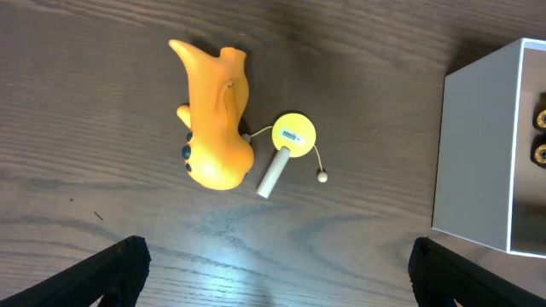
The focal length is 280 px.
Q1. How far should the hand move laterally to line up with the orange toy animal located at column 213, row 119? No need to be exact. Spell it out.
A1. left by six centimetres

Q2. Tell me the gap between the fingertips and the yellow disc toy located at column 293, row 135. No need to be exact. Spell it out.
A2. twenty-two centimetres

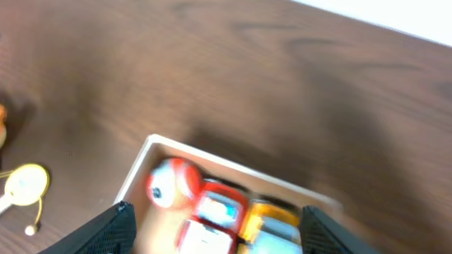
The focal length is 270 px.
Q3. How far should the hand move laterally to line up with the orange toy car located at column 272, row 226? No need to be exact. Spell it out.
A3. right by five centimetres

